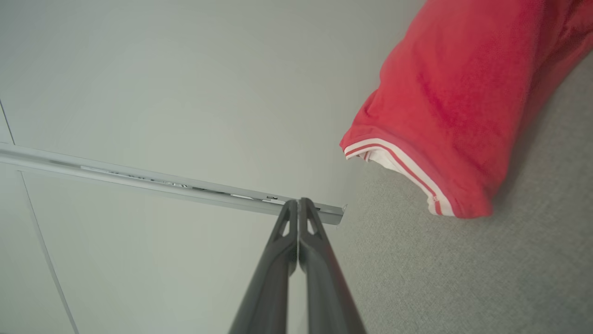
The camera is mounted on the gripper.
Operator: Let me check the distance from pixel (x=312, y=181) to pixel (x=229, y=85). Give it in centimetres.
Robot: ~35.0 centimeters
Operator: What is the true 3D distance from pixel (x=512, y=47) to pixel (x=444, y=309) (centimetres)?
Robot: ~18.8 centimeters
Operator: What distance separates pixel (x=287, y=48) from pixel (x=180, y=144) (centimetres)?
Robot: ~38.9 centimeters
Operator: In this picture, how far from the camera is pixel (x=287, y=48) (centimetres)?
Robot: ~53.5 centimeters
